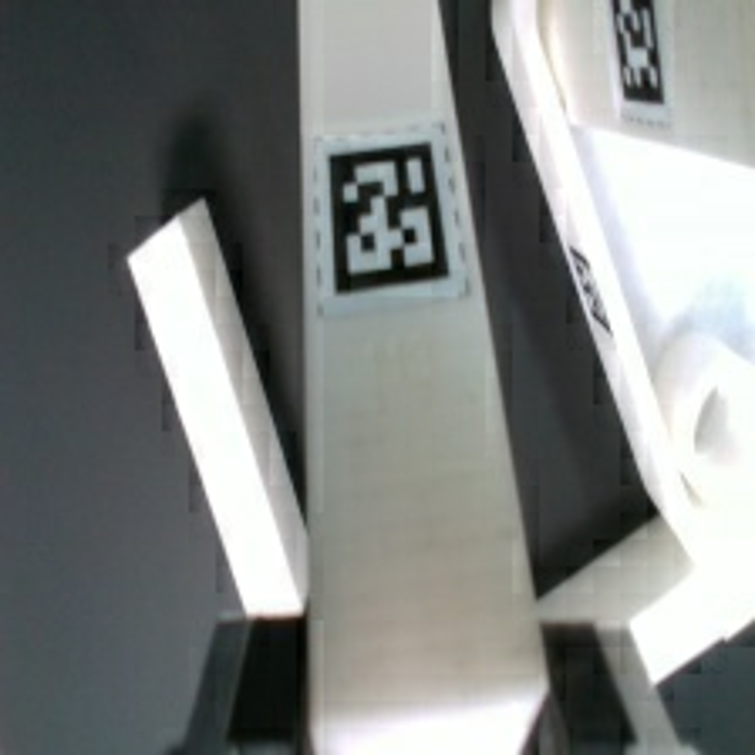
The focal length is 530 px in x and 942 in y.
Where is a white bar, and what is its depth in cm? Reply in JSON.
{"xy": [180, 274], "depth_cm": 18.5}
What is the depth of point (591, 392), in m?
0.23
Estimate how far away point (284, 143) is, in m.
0.21
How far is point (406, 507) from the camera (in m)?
0.08
